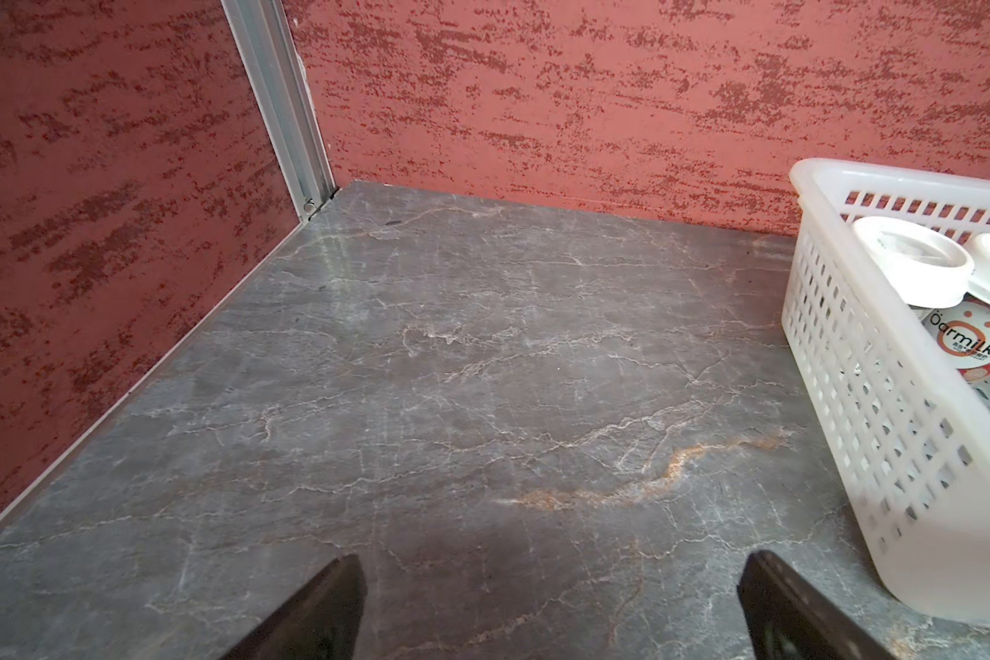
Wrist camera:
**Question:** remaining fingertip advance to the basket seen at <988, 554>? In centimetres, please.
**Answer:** 2.3 centimetres

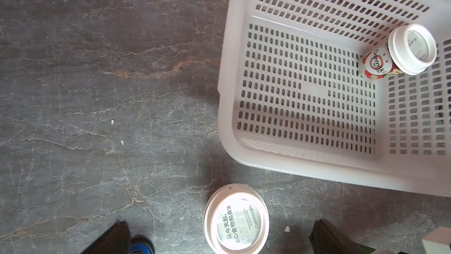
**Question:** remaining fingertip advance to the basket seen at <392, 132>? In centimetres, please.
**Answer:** 22.5 centimetres

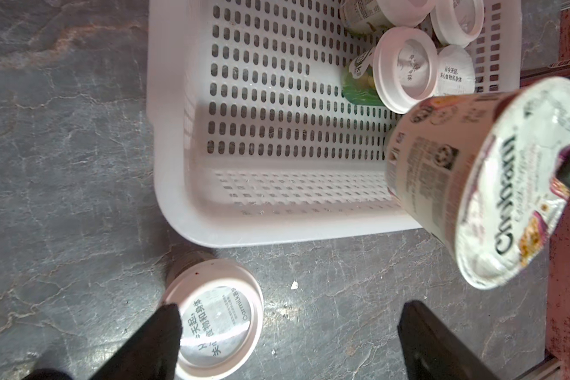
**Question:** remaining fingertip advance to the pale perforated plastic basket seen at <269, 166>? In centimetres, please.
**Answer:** 18.2 centimetres

